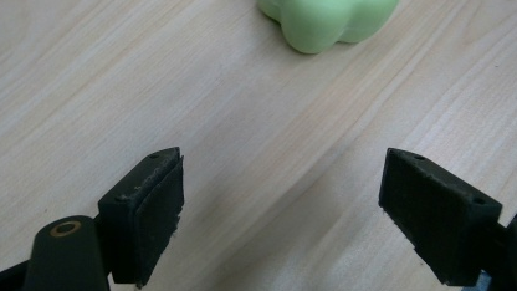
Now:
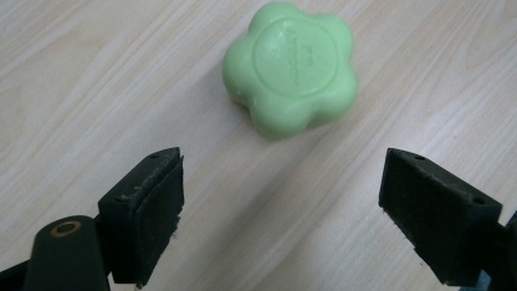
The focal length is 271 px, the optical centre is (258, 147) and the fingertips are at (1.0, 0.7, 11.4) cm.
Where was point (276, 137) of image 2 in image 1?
[309, 47]
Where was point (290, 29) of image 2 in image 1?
out of view
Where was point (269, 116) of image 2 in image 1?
[307, 5]
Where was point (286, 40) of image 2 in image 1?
out of view
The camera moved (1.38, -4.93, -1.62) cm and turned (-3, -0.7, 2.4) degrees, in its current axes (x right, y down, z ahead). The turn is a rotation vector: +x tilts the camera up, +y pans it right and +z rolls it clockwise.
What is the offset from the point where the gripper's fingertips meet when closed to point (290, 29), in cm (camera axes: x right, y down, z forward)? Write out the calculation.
Same point in image 1: out of view, so can't triangulate
Estimated depth ~ 12.2 cm
Right of the camera = (x - centre x) * depth / focal length = (290 - 258) * 12.2 / 271 = 1.4 cm
Down from the camera = (y - centre y) * depth / focal length = (29 - 147) * 12.2 / 271 = -5.3 cm
From the fingertips = (right, down, depth) - fingertips = (1.4, -5.3, 12.2) - (1.0, 0.7, 11.4) = (0.4, -6.0, 0.8) cm
Between the fingers? no
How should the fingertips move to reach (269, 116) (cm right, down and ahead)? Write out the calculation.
Same point in image 1: (307, 5)
Lens distortion: small
Corrected for the turn = (307, 5) rotated by (3, 0.7, -2.4) degrees = (305, -16)
Disparity in y = -16 - 116 = -132 px
Pixels from centre = -16 - 147 = -163 px
Depth = (focal length * move down - pixels from centre * move ahead) / disparity = (271 * (-4.93) - (-163) * (-1.62)) / (-132) = (-1336.03 - 264.06) / (-132) = -1600.09 / (-132) = 12.1 cm
Right of the camera = (x - centre x) * depth / focal length = (269 - 258) * 12.1 / 271 = 0.5 cm
Down from the camera = (y - centre y) * depth / focal length = (116 - 147) * 12.1 / 271 = -1.4 cm
From the fingertips = (right, down, depth) - fingertips = (0.5, -1.4, 12.1) - (1.0, 0.7, 11.4) = (-0.5, -2.1, 0.7) cm
Between the fingers? maybe
